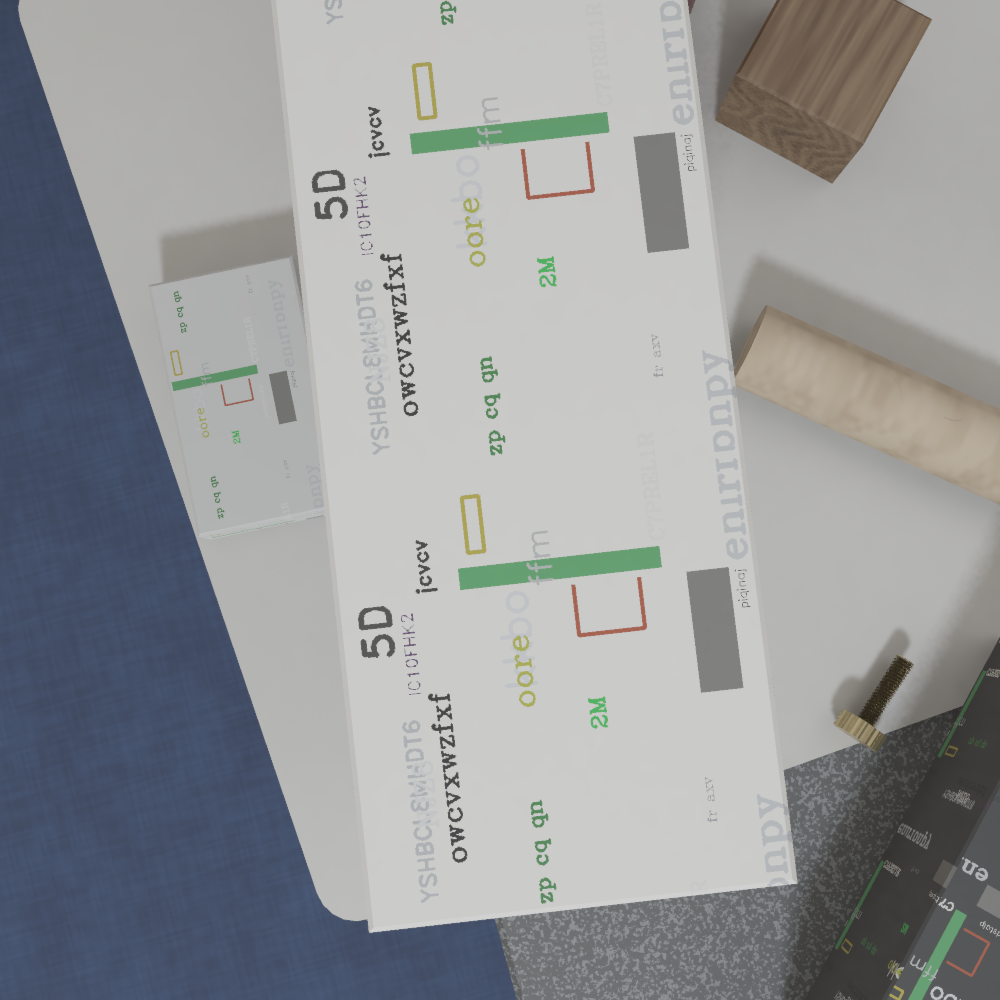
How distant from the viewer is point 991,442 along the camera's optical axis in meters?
0.40

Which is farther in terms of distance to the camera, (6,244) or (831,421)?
(6,244)

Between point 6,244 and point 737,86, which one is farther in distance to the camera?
point 6,244

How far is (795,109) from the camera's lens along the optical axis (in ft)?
1.30

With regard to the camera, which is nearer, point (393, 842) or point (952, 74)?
point (393, 842)

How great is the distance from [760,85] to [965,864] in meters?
0.21

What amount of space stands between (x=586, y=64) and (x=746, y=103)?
21.3 cm

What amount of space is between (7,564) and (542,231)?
1140 millimetres

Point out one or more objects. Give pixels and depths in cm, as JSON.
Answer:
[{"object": "bolt", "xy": [874, 707], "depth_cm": 41.3}]

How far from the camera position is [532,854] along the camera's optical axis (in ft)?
0.67

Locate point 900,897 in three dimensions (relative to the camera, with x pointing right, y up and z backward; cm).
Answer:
(10.7, -10.6, -38.9)

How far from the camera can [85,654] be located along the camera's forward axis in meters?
1.25

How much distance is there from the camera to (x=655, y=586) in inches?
8.07

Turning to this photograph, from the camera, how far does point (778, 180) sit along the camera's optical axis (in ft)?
1.42

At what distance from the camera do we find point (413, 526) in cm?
20.6

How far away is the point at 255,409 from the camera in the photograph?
40.8 cm

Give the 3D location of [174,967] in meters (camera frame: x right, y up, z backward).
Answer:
(-0.276, -0.396, -1.236)

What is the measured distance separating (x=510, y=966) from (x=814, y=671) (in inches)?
4.83
